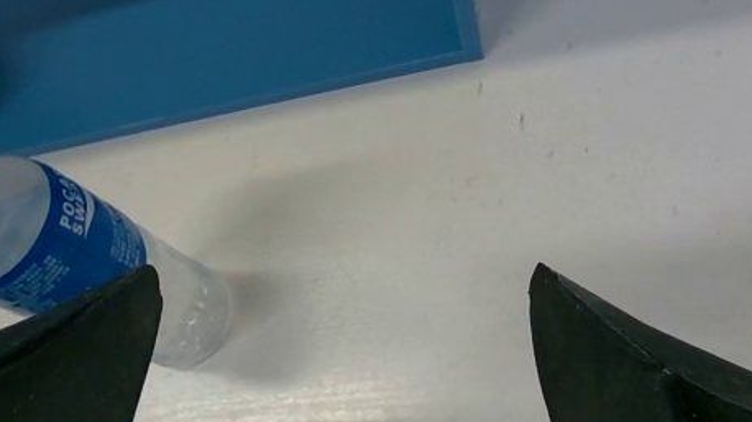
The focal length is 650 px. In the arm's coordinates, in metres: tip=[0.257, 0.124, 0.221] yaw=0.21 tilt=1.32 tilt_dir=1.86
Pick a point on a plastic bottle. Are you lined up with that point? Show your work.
Plastic bottle: at (20, 237)
Where the gripper would land if it went straight down: (474, 407)
Gap right in the picture ≈ -0.147 m
Gap up in the picture ≈ 0.046 m
Picture right, in the arm's axes = (cos(yaw), sin(yaw)) = (cos(0.21), sin(0.21)) = (0.978, 0.208)
Picture up, in the arm's axes = (-sin(yaw), cos(yaw)) = (-0.208, 0.978)
Move = gap right × picture right + gap up × picture up = -0.147 × (0.978, 0.208) + 0.046 × (-0.208, 0.978) = (-0.153, 0.014) m
Goal = tip + move = (0.257, 0.124) + (-0.153, 0.014) = (0.104, 0.138) m
Length of the move = √((-0.153)² + 0.014²) = 0.154 m
Lined up (within 0.02 m)? 0.154 ≥ 0.02, so no
